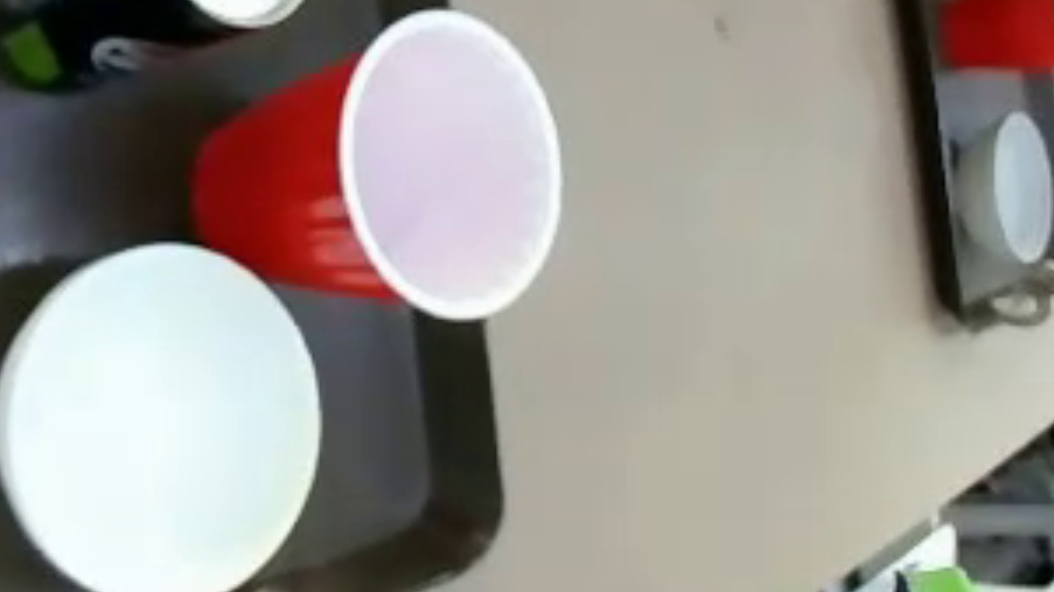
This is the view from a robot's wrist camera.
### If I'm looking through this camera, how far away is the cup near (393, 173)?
448 mm

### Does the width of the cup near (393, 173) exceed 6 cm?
Yep

